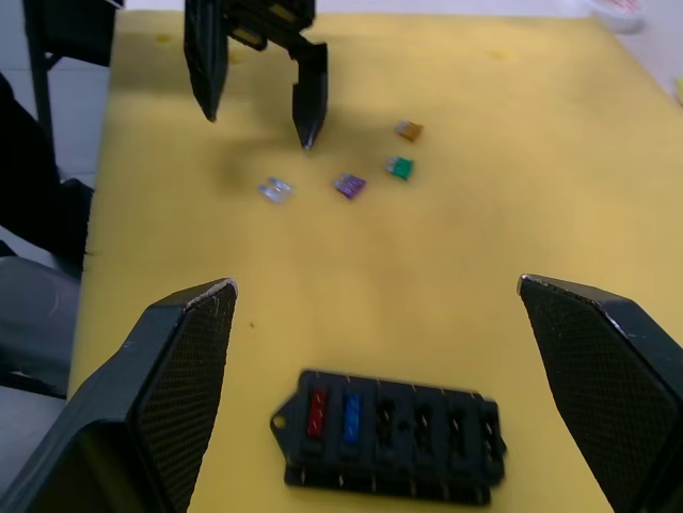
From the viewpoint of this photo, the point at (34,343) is 37 centimetres away.
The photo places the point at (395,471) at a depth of 17 centimetres.
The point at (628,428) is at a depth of 7 centimetres.
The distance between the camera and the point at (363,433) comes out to 17 centimetres.
